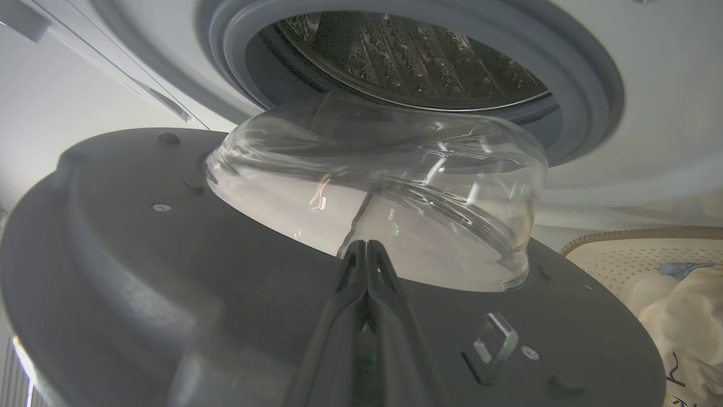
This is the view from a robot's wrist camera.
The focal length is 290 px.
Given point (646, 46) and point (653, 136), the farther one from the lens is point (653, 136).
The depth of point (661, 123) is 174 mm.
Point (639, 262) appears at a camera distance of 349 mm.
